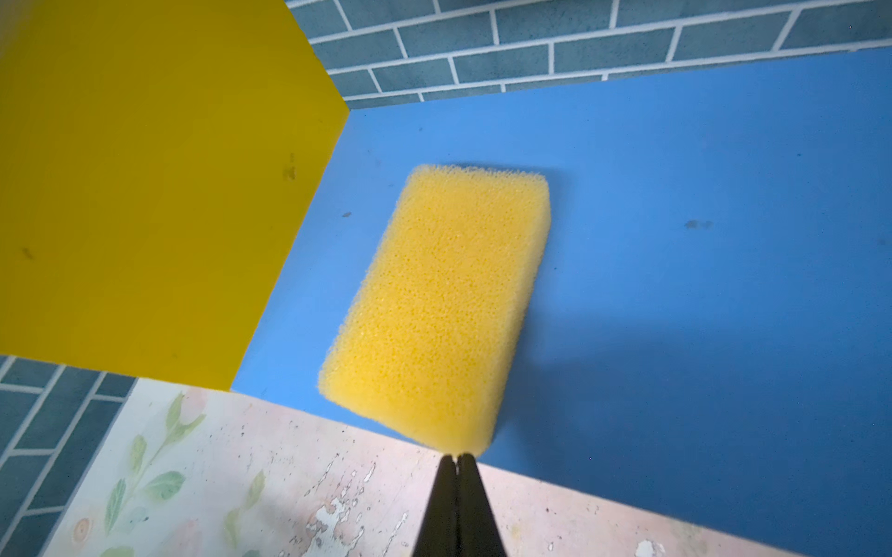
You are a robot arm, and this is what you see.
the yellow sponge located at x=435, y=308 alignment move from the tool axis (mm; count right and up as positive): -6, 25
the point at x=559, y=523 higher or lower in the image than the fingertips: lower
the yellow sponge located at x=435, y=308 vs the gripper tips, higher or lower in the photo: higher
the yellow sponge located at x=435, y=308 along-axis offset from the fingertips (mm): 48
